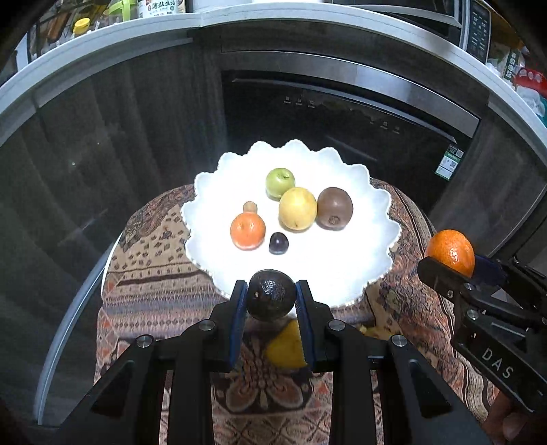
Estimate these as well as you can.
Hit the patterned cloth at pixel [154, 292] from its left side, as seen in the image: would it move toward the picture's middle? -> Yes.
Using a heat-style depth colormap where near is light and far is dark, would the dark avocado at pixel [272, 292] or the small orange fruit at pixel [248, 229] be the darker patch? Answer the small orange fruit at pixel [248, 229] or the dark avocado at pixel [272, 292]. -> The small orange fruit.
